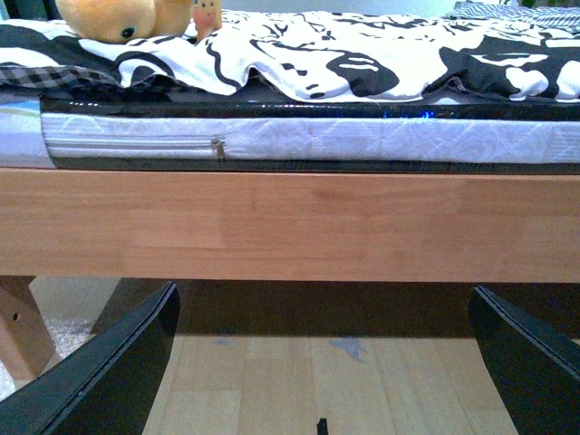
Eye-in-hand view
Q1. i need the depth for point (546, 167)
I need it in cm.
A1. It's roughly 42.3 centimeters from the lens.

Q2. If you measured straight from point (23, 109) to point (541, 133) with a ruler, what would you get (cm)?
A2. roughly 56.2 centimeters

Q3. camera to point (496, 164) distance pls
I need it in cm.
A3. About 41.8 centimeters from the camera.

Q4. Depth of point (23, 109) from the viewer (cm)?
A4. 37.9 centimeters, roughly.

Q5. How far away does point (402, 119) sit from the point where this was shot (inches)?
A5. 15.3 inches from the camera.

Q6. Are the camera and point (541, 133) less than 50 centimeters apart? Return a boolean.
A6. True

